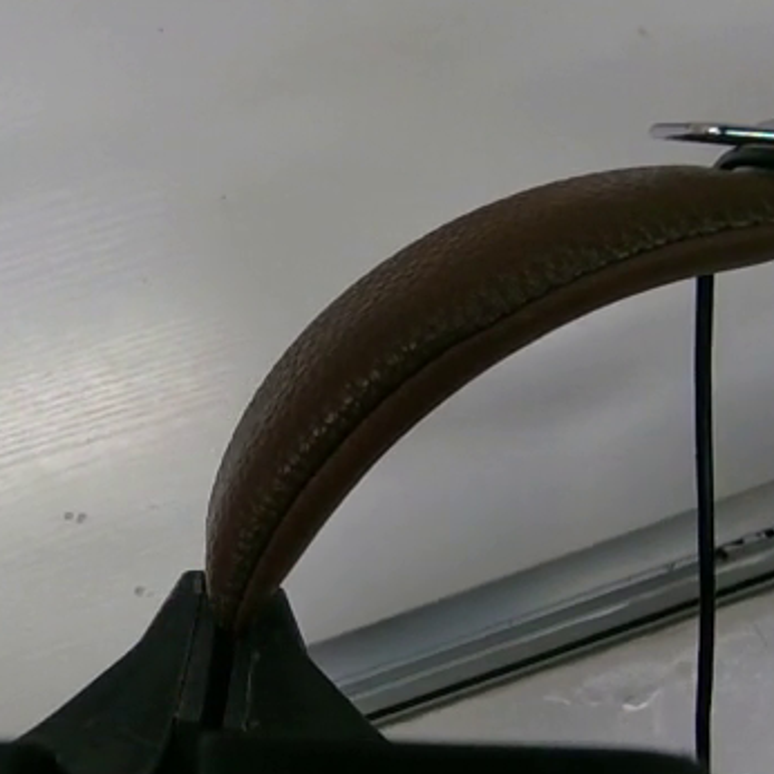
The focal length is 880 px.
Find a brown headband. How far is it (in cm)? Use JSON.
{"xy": [551, 253], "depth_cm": 10.2}
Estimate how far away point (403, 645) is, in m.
0.375
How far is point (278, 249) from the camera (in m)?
0.359
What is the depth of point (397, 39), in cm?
35.5
